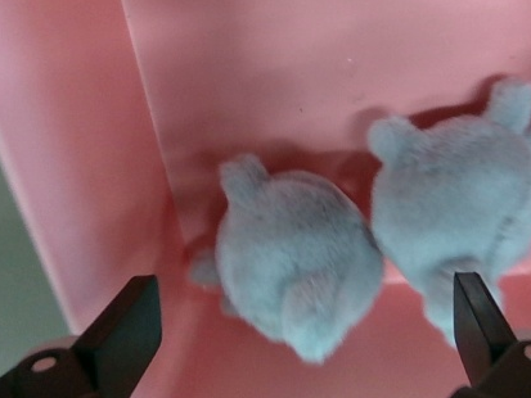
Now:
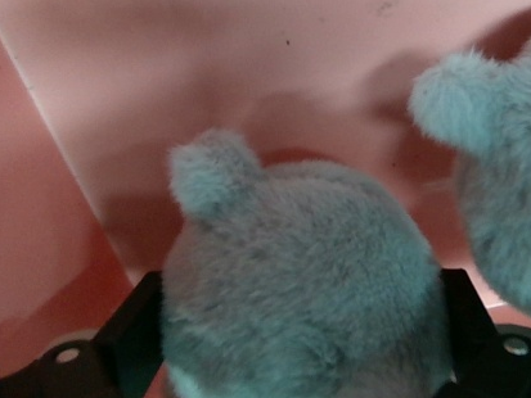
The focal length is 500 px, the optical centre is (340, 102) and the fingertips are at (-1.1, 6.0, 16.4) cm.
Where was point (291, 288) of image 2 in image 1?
[274, 233]
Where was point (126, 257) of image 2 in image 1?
[192, 224]
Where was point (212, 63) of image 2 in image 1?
[254, 110]
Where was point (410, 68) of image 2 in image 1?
[372, 117]
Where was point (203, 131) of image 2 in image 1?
[238, 154]
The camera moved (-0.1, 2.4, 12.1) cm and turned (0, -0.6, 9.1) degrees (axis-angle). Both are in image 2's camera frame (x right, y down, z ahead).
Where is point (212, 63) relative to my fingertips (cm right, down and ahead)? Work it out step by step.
Match in image 1: (254, 110)
Lens distortion: small
With the camera's turn undone = (254, 110) rotated by (0, 0.6, -9.1) degrees = (262, 123)
Shift in y = 123 - 63 = 60 px
Pixels from centre = 123 - 102 = 21 px
Depth = (focal length · move down - pixels from centre · move ahead) / shift = (500 · 2.4 - 21 · 12.1) / 60 = (1200 - 254.1) / 60 = 945.9 / 60 = 15.8 cm
Right of the camera = (x - centre x) · depth / focal length = (212 - 340) · 15.8 / 500 = -4.0 cm
Down from the camera = (y - centre y) · depth / focal length = (63 - 102) · 15.8 / 500 = -1.2 cm
Offset = (right, down, depth) - fingertips = (-4.0, -1.2, 15.8) - (-1.1, 6.0, 16.4) = (-2.9, -7.2, -0.6) cm
If I closed now, would that point be between the fingertips? no
